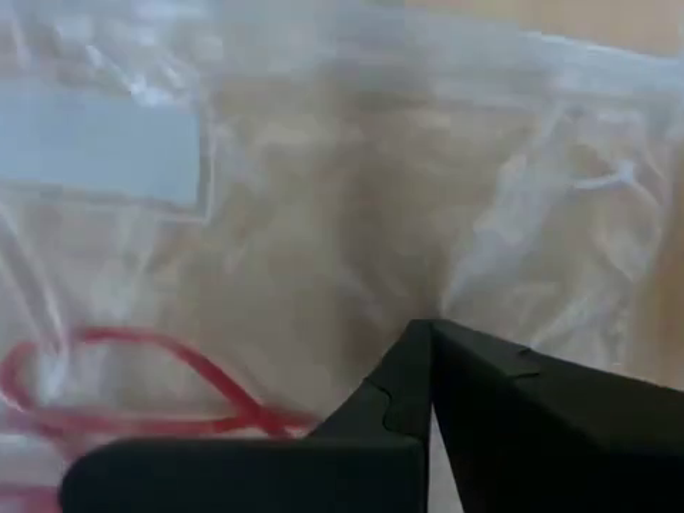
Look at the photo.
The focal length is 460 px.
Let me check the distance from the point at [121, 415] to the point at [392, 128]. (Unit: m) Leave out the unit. 0.086
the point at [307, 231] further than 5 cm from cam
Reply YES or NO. YES
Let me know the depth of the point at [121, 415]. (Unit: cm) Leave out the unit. 10.4
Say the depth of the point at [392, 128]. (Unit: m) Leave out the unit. 0.100
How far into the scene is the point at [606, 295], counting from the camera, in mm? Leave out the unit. 106
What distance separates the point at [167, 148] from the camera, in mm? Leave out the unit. 99
